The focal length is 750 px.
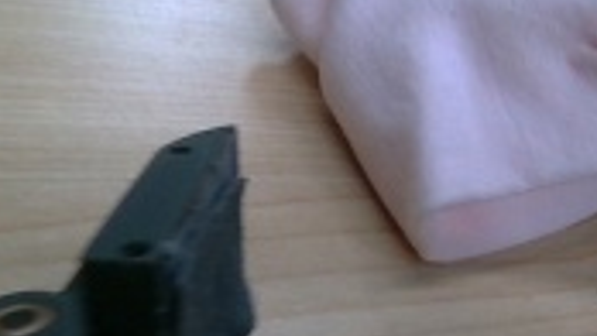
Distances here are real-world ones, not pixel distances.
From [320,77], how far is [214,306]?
3.72 inches

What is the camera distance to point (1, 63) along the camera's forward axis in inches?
6.01

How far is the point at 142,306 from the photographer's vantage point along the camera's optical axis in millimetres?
69

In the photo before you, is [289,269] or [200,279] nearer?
[200,279]

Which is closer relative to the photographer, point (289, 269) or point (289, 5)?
point (289, 269)

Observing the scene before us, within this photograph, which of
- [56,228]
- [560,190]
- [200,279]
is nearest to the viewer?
[200,279]

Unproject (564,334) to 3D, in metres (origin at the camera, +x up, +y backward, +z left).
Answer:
(-0.034, -0.150, -0.055)

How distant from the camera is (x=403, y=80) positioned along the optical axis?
0.157 m

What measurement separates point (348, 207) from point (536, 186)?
0.040 metres

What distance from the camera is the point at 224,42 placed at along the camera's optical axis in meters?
0.177

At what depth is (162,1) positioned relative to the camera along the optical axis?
0.181m

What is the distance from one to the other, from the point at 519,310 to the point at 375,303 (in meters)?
0.032

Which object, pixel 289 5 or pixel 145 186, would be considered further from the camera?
pixel 289 5

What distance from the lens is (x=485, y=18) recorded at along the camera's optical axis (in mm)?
160

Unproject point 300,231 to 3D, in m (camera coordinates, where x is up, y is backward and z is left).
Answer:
(-0.012, -0.147, -0.001)

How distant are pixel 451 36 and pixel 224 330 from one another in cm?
9.7

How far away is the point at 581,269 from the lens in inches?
6.45

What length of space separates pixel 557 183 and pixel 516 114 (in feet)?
0.056

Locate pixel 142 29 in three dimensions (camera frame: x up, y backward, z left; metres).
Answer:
(0.031, -0.172, 0.035)

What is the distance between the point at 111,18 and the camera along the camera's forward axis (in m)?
0.171

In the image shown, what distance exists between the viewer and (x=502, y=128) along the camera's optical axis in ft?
0.504

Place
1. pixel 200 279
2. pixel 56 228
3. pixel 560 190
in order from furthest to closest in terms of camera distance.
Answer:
pixel 560 190 → pixel 56 228 → pixel 200 279
